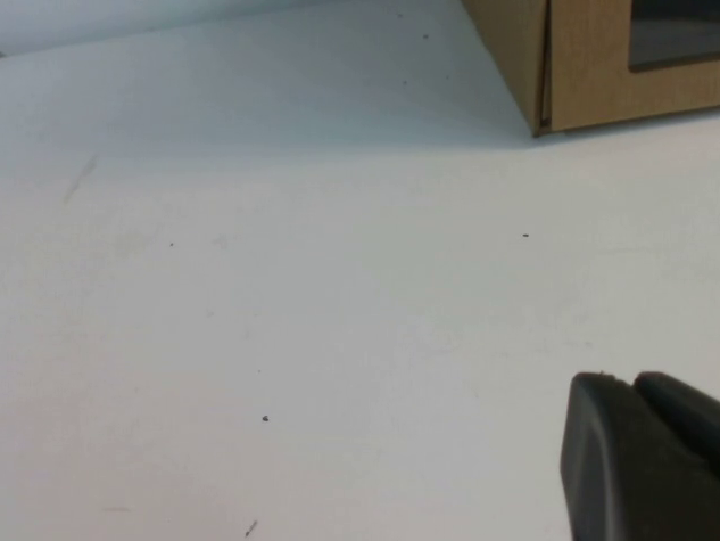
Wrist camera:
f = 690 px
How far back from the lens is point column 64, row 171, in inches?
around 19.4 in
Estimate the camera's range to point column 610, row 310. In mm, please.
around 318 mm
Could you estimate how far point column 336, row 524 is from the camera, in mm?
around 253 mm
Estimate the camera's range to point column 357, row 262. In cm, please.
around 36.9 cm
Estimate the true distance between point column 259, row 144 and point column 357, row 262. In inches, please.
around 6.3 in
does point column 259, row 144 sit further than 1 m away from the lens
no
